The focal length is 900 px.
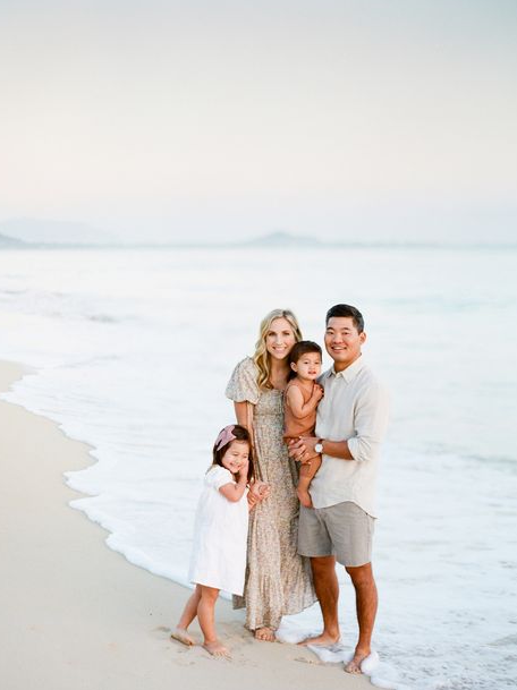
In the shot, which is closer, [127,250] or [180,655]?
[180,655]

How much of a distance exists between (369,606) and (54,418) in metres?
4.83

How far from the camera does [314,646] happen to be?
389 centimetres

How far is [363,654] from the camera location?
146 inches

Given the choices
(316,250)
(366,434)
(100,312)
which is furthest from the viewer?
(316,250)

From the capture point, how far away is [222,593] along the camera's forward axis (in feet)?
14.5

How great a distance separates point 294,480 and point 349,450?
444 millimetres

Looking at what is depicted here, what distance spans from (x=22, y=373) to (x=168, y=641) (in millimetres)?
7363

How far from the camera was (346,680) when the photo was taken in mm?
3598

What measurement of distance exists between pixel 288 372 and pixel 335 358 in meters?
0.28

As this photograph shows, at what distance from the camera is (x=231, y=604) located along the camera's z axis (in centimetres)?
429

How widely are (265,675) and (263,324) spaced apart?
1.41m

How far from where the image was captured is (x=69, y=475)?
6.13 meters

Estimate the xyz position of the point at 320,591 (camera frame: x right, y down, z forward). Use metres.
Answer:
(0.27, 1.07, 3.92)

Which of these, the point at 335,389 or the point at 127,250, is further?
the point at 127,250

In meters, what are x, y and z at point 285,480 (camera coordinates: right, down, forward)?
(0.11, 0.58, 3.88)

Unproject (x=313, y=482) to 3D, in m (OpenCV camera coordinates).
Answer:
(0.23, 0.56, 3.72)

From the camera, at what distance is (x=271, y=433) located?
3851 millimetres

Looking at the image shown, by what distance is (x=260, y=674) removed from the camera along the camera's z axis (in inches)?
139

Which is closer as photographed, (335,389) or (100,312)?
(335,389)

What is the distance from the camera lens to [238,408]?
12.6ft

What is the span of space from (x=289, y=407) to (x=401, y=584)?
5.64 feet

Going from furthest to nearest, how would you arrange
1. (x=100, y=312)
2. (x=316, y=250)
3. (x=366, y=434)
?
(x=316, y=250)
(x=100, y=312)
(x=366, y=434)
